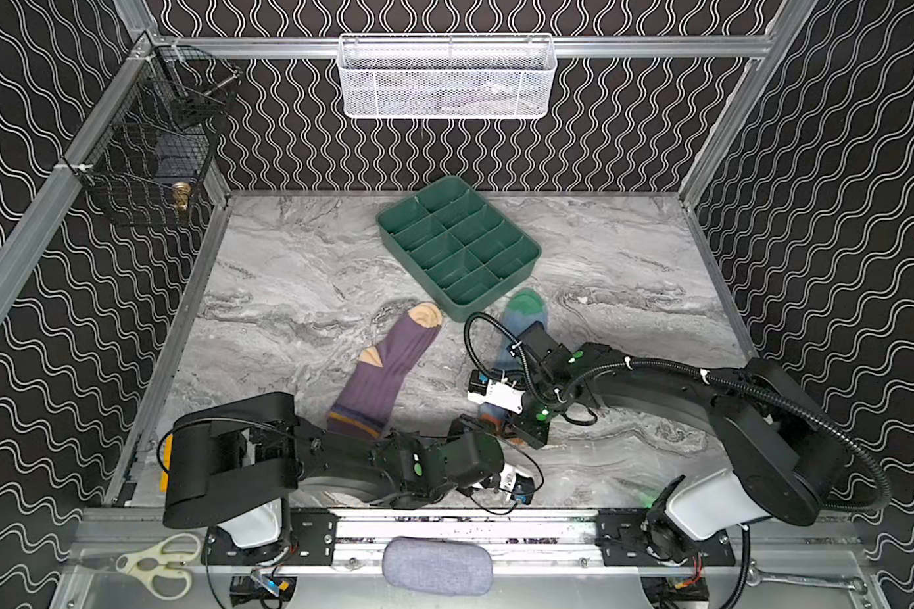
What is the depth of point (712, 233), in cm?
117.9
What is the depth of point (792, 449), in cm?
46.1
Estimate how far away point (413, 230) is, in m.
1.08
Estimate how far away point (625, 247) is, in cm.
112.9
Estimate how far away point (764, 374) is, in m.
0.48
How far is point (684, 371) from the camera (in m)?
0.55
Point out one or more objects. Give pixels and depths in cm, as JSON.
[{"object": "brass padlock", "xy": [181, 191], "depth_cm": 83.2}, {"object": "green compartment tray", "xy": [454, 241], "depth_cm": 105.4}, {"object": "grey cloth pad", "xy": [434, 565], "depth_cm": 71.0}, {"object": "white wire basket", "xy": [513, 80], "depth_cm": 87.4}, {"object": "scissors cream handles", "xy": [162, 564], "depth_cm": 73.2}, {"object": "black wire basket", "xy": [148, 150], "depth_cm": 95.7}]
